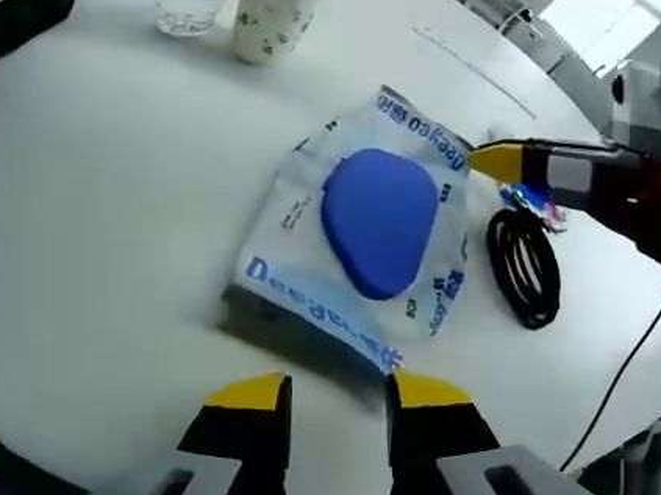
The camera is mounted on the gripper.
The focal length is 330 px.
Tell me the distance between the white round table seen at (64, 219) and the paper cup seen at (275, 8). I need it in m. about 0.175m
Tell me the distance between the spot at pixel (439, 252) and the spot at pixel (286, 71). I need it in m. about 0.177m
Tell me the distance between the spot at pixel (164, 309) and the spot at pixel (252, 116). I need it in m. about 0.130m
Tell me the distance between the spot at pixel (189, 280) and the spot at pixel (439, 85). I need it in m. about 0.347m
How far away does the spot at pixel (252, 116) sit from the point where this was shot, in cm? about 19.5cm
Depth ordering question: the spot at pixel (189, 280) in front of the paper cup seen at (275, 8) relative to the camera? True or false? true
